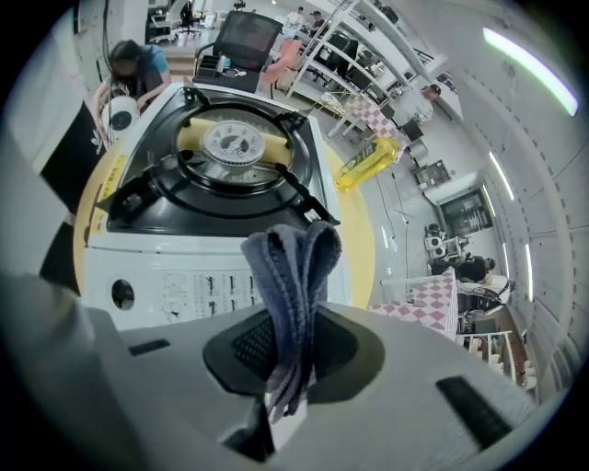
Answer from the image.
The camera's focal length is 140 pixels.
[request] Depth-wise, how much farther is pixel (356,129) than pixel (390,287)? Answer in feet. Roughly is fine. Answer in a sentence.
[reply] The depth of pixel (356,129) exceeds that of pixel (390,287) by 3 feet.
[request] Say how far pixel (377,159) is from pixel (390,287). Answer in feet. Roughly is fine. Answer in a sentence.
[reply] In the real scene, pixel (377,159) and pixel (390,287) are separated by 6 feet, point to point.
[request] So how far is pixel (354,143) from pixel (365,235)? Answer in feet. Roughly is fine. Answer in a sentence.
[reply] A straight line from pixel (354,143) to pixel (365,235) would be 8 feet long.
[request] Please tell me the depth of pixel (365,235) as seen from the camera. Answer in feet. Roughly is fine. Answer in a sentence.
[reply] From the look of it, pixel (365,235) is 1 foot from the camera.
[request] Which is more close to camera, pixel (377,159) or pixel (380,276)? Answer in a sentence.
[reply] In this photo, of pixel (377,159) and pixel (380,276), the one closer to the camera is pixel (377,159).
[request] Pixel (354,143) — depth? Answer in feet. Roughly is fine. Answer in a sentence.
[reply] The camera is separated from pixel (354,143) by 7 feet.
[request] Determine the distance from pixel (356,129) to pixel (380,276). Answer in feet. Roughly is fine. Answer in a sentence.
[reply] As the crow flies, pixel (356,129) to pixel (380,276) is 9 feet.
